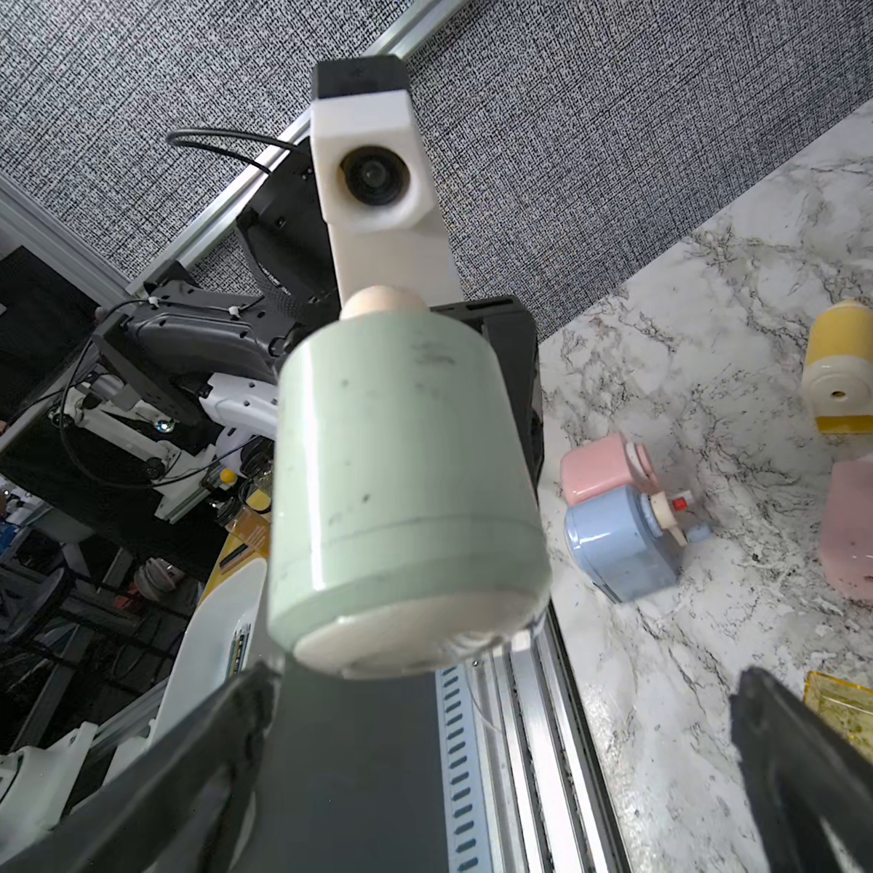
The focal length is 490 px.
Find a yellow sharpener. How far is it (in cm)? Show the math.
Location: (845, 359)
Endpoints: (840, 303), (846, 433)
Apparent size = √((846 - 840)² + (433 - 303)²) = 130 px
Actual size ≈ 9.7 cm
Distance = focal length · actual size / apparent size = 490 · 9.7 / 130 = 36.6 cm
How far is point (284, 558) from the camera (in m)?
0.086
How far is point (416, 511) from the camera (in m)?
0.083
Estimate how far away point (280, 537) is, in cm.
8.9
